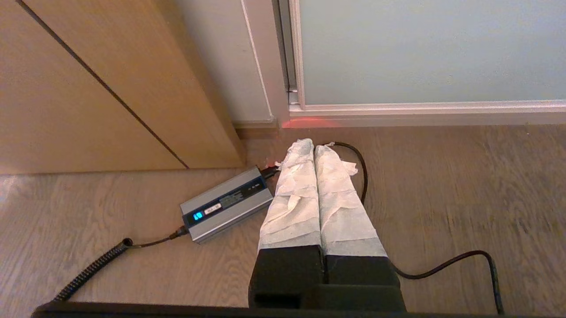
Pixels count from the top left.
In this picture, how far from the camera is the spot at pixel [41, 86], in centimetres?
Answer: 47.7 centimetres
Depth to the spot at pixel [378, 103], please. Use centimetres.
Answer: 74.5 centimetres
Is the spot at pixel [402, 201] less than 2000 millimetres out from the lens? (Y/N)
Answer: Y
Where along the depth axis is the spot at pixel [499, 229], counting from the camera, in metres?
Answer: 0.657 metres
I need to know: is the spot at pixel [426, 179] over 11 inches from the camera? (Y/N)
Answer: Y
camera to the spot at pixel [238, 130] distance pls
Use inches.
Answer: 31.7 inches
